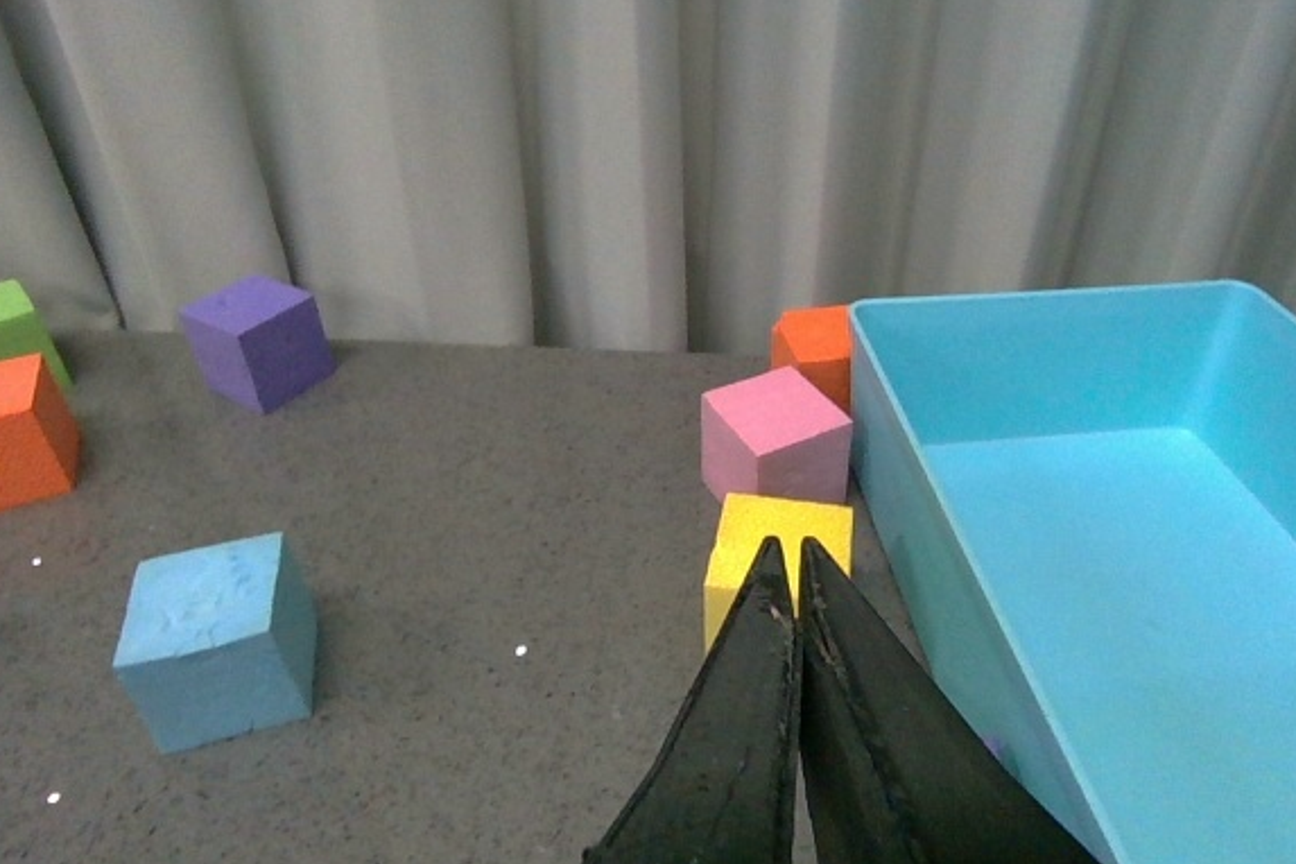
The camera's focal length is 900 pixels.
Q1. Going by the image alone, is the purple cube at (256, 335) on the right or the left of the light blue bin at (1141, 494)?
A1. left

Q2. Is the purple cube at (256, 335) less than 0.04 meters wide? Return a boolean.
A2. false

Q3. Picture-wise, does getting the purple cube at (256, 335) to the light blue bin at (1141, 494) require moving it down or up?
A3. down

